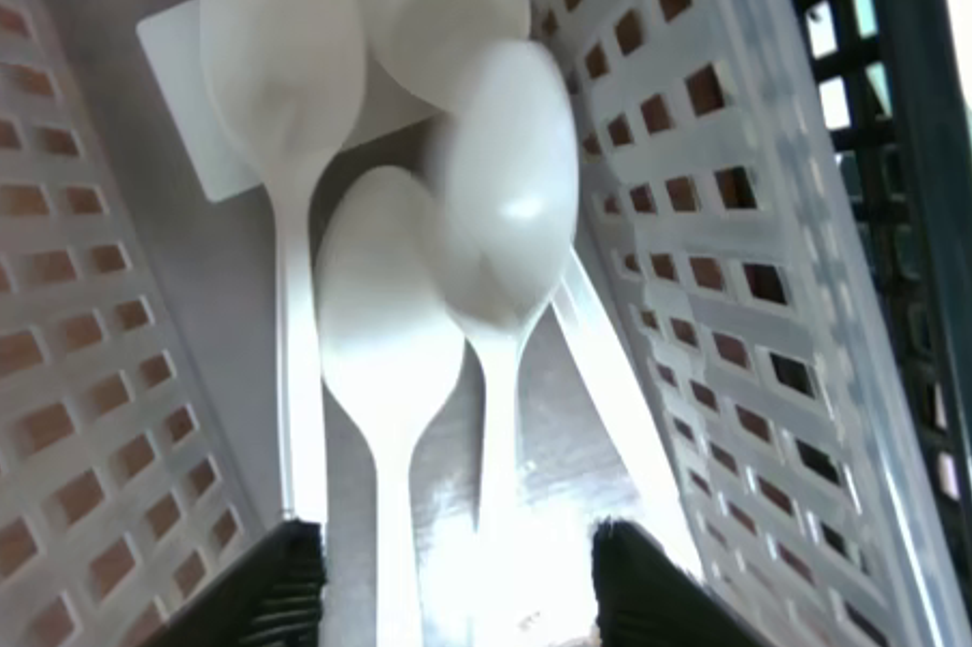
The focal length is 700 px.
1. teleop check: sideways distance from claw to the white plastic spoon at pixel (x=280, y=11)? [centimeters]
Left: 3.5 centimeters.
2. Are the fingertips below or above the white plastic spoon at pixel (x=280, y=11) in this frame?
Below.
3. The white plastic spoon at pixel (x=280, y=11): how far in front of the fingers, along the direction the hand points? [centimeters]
8.9 centimeters.
